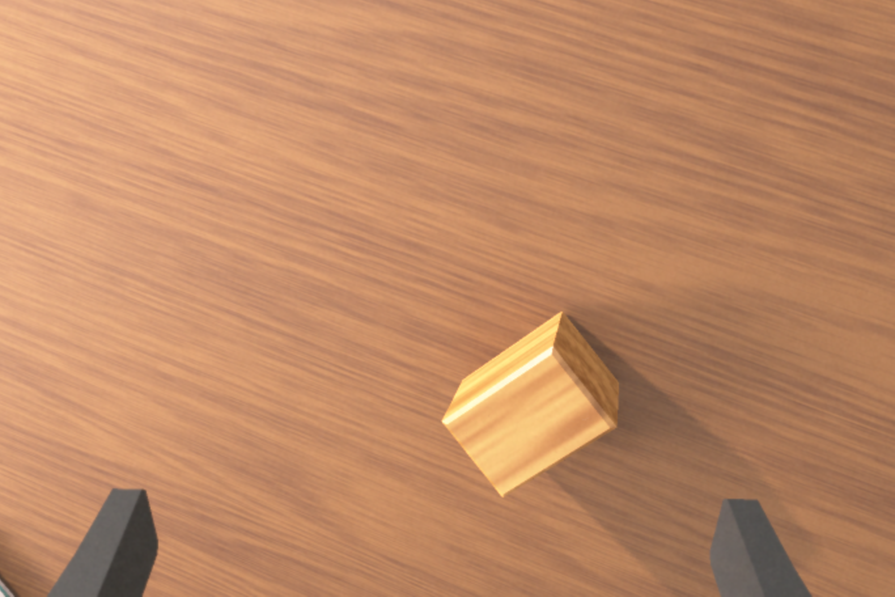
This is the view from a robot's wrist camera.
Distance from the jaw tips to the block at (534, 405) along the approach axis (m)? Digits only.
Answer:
0.08
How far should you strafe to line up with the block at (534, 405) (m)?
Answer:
right 0.03
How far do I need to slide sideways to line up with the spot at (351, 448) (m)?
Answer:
left 0.03
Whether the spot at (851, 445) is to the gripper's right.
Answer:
yep
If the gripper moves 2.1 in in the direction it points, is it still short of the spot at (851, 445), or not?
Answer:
yep
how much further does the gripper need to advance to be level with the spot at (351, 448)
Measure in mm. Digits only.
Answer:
120
